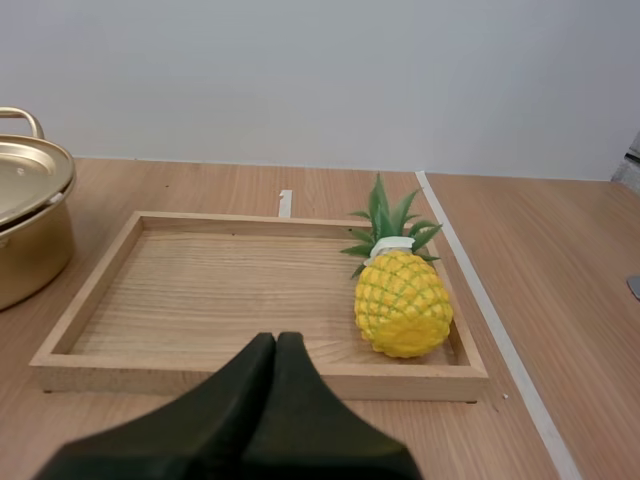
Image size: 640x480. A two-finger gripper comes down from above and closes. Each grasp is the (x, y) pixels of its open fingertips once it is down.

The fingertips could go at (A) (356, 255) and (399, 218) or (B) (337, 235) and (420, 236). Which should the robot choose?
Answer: B

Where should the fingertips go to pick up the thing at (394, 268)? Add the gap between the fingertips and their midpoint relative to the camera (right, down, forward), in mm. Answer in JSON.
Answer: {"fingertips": [[326, 292], [452, 292]], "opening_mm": 86, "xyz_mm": [45, 33, 259]}

